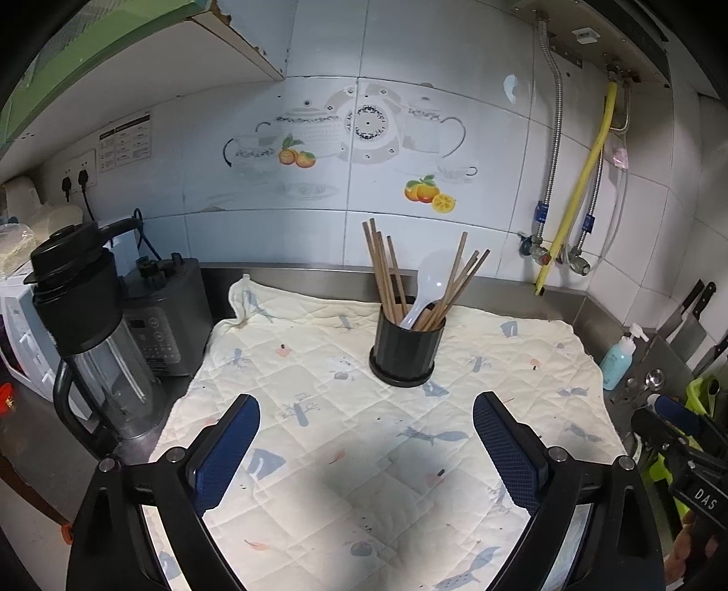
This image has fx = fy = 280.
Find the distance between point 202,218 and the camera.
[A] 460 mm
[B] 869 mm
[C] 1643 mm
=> [A] 460 mm
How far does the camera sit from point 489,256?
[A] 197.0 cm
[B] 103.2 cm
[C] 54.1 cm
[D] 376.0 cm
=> [C] 54.1 cm
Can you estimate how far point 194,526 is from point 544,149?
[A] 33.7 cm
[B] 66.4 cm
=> [B] 66.4 cm
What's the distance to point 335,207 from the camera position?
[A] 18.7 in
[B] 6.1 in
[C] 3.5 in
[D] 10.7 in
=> [A] 18.7 in
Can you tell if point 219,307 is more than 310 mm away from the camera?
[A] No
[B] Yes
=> [B] Yes
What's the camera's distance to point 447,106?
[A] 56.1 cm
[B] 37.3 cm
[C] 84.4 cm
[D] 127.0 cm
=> [B] 37.3 cm
